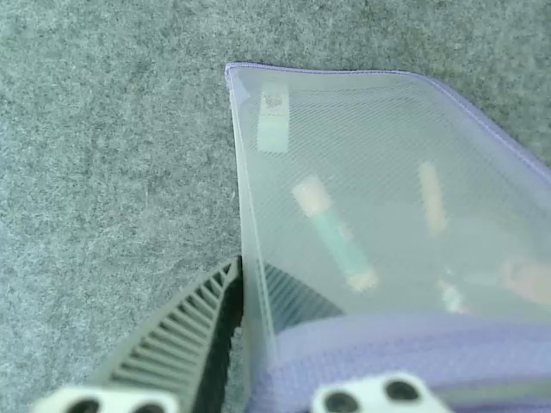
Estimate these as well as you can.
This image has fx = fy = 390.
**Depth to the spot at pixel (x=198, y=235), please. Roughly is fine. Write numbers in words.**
Twenty-five centimetres

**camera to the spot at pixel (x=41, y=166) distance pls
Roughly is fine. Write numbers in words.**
Twenty-three centimetres

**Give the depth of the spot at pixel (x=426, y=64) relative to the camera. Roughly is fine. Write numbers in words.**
Twenty-five centimetres

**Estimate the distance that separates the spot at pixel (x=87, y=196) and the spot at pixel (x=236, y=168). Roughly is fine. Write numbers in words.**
Nine centimetres

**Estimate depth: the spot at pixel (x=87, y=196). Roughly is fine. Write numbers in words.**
Twenty-four centimetres

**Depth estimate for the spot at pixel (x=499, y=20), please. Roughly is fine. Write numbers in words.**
Twenty-six centimetres

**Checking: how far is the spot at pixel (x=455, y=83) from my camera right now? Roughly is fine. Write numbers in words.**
Twenty-six centimetres

